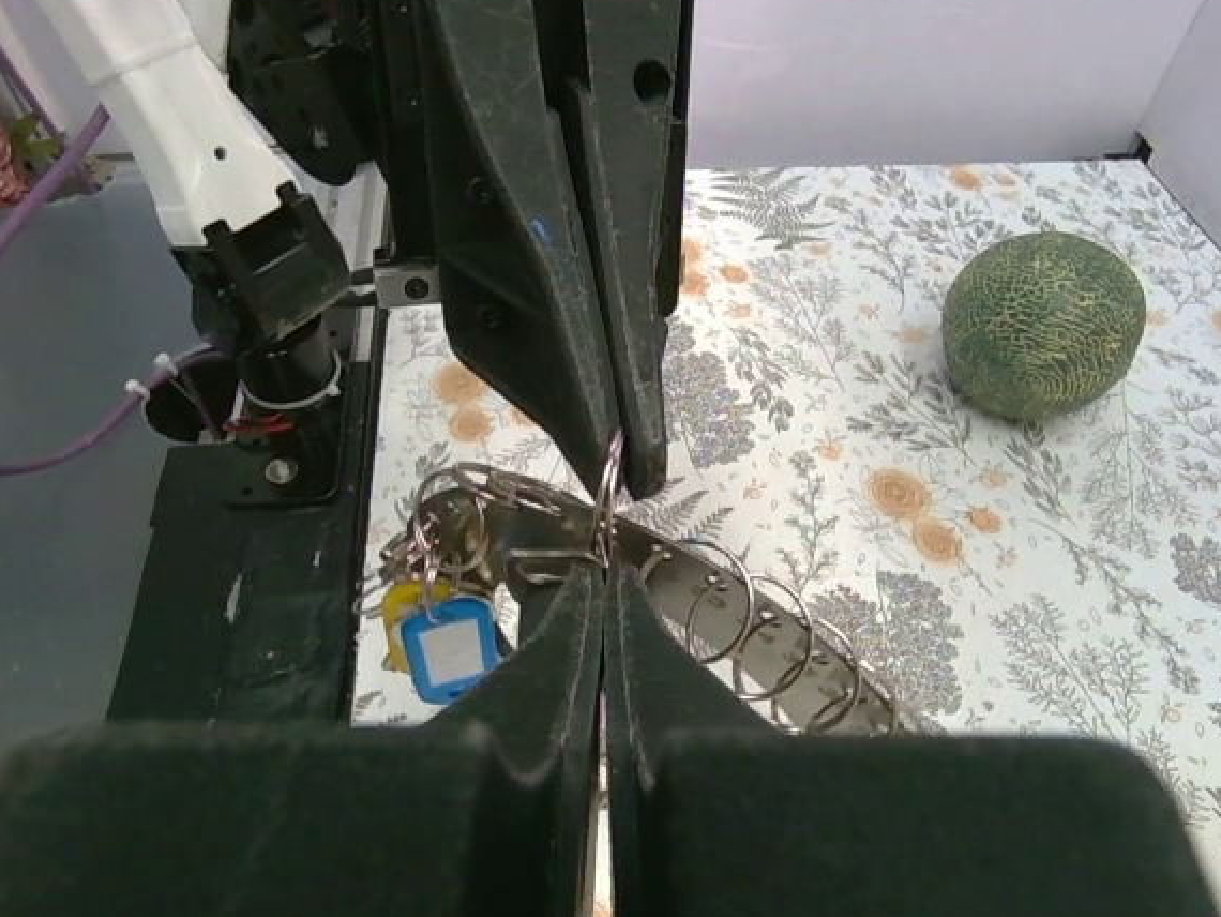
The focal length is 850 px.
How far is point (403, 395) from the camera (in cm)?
57.9
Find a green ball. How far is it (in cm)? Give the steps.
Location: (1044, 316)
Edges: (1044, 234), (1044, 418)
Size in the image = 418 - 234 = 184 px
Real size ~ 11.5 cm
Distance from the camera = focal length * real size / size in the image = 850 * 11.5 / 184 = 53.1 cm
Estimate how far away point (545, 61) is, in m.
0.17
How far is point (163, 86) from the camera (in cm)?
40.6
